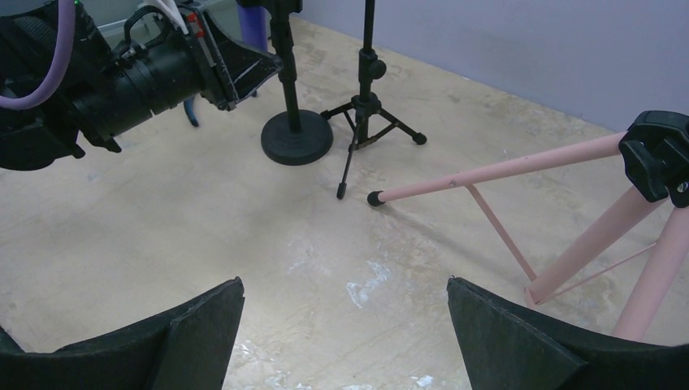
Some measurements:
### Would moving the gripper 0.5 meters in its pointing direction leave it still before the round-base mic stand at column 297, row 132?
no

### Sideways distance, fingertips to the round-base mic stand at column 297, row 132? Answer in a sentence.
The left/right displacement of the round-base mic stand at column 297, row 132 relative to the tool tip is 0.072 meters left.

### The gripper must shift which way to line up with the black stand at column 366, row 106, left or right? Answer in a sentence.
With respect to the fingers, the black stand at column 366, row 106 is located on the right.

